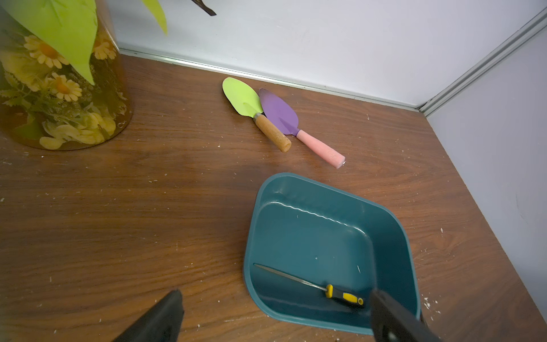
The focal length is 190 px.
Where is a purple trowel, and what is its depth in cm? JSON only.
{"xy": [280, 113], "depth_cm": 39.6}
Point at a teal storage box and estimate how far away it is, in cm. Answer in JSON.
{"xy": [323, 235], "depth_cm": 31.7}
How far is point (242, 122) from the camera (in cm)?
36.1
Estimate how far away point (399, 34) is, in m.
0.430
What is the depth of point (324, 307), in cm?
27.1
